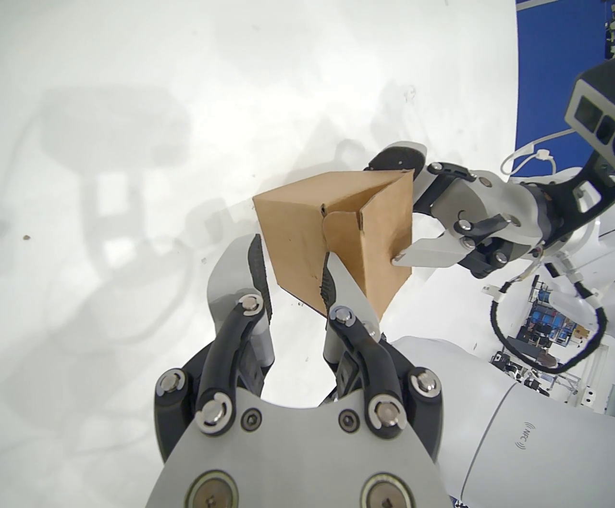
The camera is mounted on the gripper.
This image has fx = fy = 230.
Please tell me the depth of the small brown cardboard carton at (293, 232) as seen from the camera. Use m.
Around 0.15 m

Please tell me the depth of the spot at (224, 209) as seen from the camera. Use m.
Around 0.16 m

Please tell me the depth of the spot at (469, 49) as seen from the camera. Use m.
Around 0.29 m

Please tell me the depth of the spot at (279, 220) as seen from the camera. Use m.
Around 0.16 m

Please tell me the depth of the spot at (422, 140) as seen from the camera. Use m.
Around 0.28 m

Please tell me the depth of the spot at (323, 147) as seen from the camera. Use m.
Around 0.20 m

